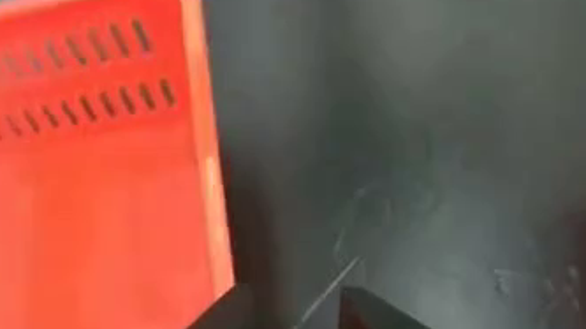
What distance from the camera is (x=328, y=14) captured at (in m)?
0.224

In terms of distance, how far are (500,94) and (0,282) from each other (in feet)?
0.611

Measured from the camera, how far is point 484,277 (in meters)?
0.179

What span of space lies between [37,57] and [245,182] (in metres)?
0.078

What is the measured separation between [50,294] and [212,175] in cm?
9.5

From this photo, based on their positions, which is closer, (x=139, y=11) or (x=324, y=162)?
(x=139, y=11)

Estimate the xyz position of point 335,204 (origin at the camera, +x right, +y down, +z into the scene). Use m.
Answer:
(0.014, 0.014, 0.193)

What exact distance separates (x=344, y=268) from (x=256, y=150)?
0.172ft

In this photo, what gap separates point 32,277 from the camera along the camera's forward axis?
0.624ft

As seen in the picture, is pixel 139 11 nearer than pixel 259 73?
Yes

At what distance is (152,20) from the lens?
0.165 meters

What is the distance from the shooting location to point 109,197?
199 mm

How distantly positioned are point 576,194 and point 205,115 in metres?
0.123

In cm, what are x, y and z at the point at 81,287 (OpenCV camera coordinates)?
(-7.3, 4.2, 18.7)

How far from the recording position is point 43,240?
0.195 meters

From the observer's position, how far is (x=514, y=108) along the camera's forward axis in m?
0.201

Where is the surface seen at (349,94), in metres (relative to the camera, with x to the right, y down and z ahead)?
(0.020, -0.025, 0.209)

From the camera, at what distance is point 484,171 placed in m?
0.193

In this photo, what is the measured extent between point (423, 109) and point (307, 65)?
0.045 meters

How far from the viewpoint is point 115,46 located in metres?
0.171
